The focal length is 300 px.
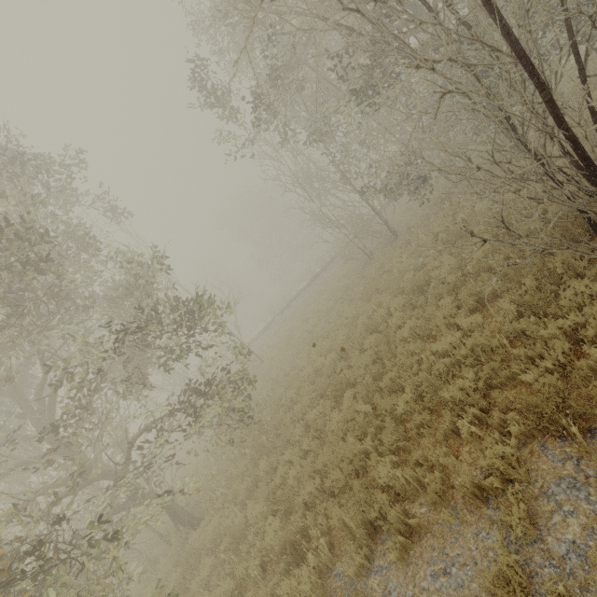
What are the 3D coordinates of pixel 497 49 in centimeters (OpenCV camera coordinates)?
(252, -315, 378)

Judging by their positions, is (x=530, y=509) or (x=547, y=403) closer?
(x=530, y=509)

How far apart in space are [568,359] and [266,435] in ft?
29.9

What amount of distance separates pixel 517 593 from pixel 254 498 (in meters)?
6.98

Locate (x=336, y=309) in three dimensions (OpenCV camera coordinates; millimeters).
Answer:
(2006, 570, 15852)

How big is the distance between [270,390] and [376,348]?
715cm

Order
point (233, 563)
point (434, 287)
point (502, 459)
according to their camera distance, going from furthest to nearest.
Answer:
point (434, 287) → point (233, 563) → point (502, 459)

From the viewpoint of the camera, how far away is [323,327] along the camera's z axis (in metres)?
14.3

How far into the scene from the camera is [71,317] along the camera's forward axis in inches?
351

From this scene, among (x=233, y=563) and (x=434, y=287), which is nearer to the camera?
(x=233, y=563)

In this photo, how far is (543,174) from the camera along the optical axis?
17.5 feet

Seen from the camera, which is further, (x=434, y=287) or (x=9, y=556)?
(x=434, y=287)

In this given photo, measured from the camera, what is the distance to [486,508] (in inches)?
153

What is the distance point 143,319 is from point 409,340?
769 centimetres

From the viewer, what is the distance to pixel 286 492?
705 cm

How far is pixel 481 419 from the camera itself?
500 cm

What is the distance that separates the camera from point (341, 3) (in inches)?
143

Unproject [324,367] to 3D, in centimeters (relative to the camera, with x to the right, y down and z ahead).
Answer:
(103, 274, 1194)

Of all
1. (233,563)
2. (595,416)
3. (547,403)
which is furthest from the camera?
(233,563)

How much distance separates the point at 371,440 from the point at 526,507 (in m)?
3.40

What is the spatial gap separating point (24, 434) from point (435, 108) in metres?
20.2

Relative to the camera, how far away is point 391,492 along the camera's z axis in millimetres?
5430

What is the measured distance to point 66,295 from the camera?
800 centimetres
